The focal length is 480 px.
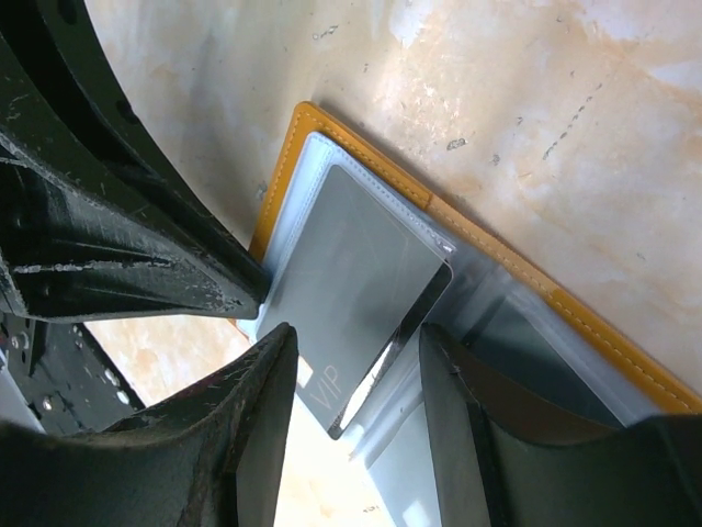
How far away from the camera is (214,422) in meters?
0.075

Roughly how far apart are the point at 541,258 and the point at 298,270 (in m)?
0.089

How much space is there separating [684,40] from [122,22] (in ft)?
0.779

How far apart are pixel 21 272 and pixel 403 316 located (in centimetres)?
12.5

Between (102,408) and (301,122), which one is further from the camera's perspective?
(102,408)

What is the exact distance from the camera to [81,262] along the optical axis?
0.161 metres

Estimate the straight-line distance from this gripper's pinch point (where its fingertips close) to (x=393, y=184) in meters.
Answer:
0.048

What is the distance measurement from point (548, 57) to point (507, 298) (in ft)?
0.209

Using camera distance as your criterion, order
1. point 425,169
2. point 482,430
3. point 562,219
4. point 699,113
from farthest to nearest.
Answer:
point 425,169
point 562,219
point 699,113
point 482,430

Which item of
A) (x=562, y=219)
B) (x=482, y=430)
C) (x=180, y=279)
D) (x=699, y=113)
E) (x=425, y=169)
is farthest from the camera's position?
(x=180, y=279)

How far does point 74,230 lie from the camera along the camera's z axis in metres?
0.160

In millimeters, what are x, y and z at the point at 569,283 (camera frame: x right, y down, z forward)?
(59, 5, 124)

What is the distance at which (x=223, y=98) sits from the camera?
0.197 m

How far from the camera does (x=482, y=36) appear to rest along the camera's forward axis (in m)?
0.128

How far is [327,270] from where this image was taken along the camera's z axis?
0.172 metres

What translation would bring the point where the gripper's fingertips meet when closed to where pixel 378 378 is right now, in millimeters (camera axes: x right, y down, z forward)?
(7, 18, 16)

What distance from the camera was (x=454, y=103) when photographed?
0.136m

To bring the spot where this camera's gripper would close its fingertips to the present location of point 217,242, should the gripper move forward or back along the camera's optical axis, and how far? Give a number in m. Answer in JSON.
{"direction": "forward", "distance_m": 0.027}

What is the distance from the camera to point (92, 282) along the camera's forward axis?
6.88 inches

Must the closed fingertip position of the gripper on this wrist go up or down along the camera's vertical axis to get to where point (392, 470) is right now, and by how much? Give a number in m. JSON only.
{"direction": "down", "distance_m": 0.053}

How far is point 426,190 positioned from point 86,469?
11.9cm

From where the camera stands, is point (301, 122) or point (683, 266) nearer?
point (683, 266)

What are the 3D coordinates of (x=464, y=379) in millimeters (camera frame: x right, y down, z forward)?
(23, 24, 96)

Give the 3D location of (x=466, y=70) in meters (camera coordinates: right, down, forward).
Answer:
(0.033, -0.054, 0.133)

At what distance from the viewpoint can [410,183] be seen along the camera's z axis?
14.7 cm

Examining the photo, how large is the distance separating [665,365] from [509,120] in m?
0.074

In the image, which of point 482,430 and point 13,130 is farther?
point 13,130
